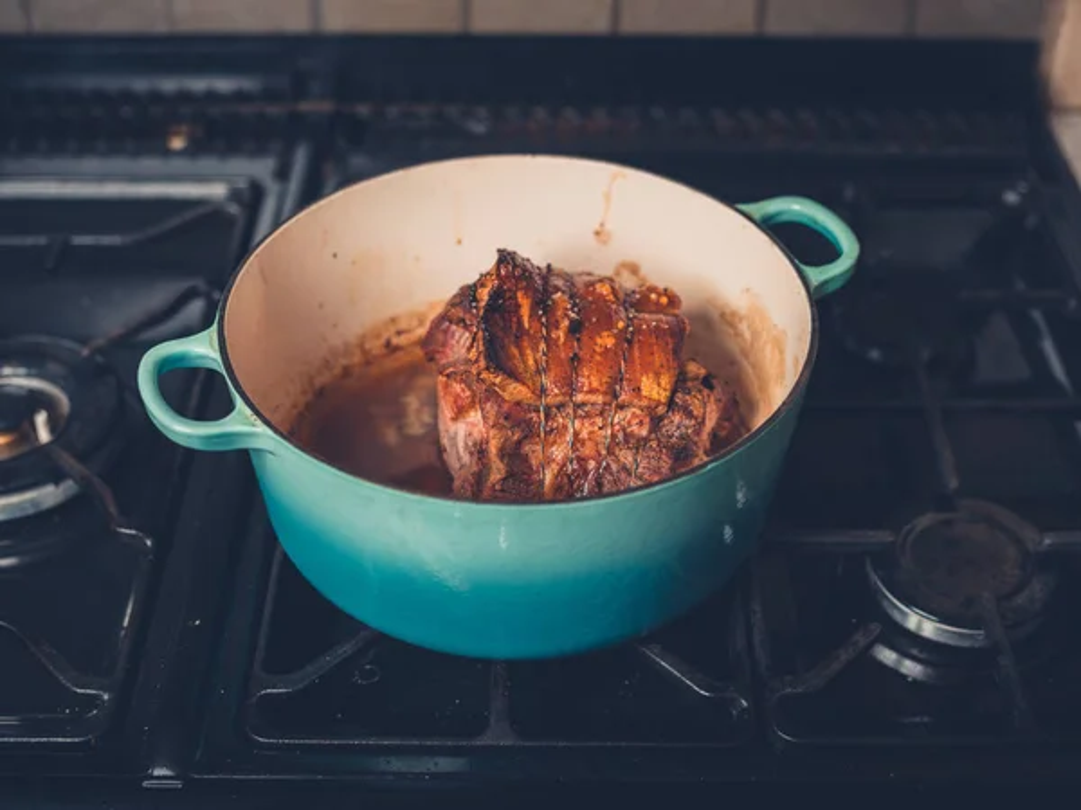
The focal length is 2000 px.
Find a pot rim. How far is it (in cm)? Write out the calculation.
Position in the image: (521, 504)
Endpoints: (218, 337), (813, 359)
Span in pixels = √((813 − 218)² + (359 − 337)²) = 595 px
True span ≈ 23.5 cm
Depth = focal length × true span ÷ span in pixels = 2000 × 23.5 ÷ 595 = 79.0 cm
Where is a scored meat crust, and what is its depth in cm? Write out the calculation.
Position in the image: (568, 387)
Endpoints: (427, 359), (741, 420)
Span in pixels = √((741 − 427)² + (420 − 359)²) = 320 px
True span ≈ 14.1 cm
Depth = focal length × true span ÷ span in pixels = 2000 × 14.1 ÷ 320 = 88.1 cm
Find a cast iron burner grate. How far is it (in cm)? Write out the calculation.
Position in the image: (481, 693)
Endpoints: (251, 679), (748, 693)
Span in pixels = √((748 − 251)² + (693 − 679)²) = 497 px
True span ≈ 21.1 cm
Depth = focal length × true span ÷ span in pixels = 2000 × 21.1 ÷ 497 = 84.9 cm
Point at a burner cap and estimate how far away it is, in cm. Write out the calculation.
Position in the image: (962, 575)
Endpoints: (871, 582), (1049, 573)
Span in pixels = √((1049 − 871)² + (582 − 573)²) = 178 px
True span ≈ 7.9 cm
Depth = focal length × true span ÷ span in pixels = 2000 × 7.9 ÷ 178 = 88.8 cm
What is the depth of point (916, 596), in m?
0.874
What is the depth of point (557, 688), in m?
0.855
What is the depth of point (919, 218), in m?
1.108
